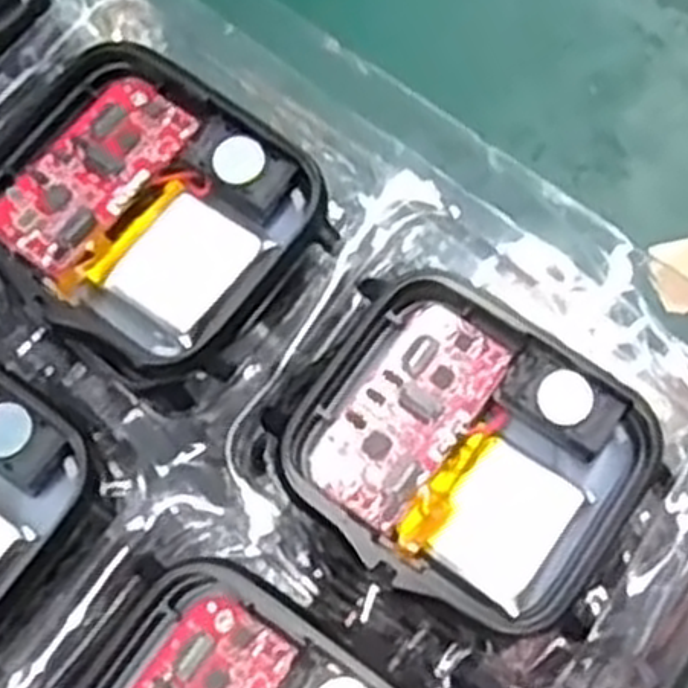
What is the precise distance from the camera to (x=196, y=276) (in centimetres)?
15.2

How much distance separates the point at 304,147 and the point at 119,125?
2.7 centimetres

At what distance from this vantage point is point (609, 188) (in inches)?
9.13

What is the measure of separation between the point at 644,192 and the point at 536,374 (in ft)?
0.330

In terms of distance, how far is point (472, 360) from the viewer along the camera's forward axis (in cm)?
14.9

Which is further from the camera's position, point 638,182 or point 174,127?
point 638,182

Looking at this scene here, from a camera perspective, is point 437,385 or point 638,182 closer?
point 437,385

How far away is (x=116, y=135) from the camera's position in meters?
0.158

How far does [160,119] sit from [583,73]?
118 mm

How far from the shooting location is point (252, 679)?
13.8cm

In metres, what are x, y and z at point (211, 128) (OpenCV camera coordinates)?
(-0.019, -0.030, 0.156)

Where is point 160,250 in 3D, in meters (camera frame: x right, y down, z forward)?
(-0.025, -0.013, 0.154)

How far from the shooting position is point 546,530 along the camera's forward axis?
5.63 inches

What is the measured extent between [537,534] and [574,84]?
0.130 m

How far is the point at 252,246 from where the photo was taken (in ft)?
0.498

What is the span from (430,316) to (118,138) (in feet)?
0.167

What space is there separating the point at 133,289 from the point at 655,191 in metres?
0.127

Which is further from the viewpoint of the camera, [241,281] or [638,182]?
[638,182]

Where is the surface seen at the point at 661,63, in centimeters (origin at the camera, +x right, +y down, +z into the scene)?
(7.1, -6.3, 24.2)

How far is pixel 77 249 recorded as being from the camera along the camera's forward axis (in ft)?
0.497

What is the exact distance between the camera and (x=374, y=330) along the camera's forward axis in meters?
0.150
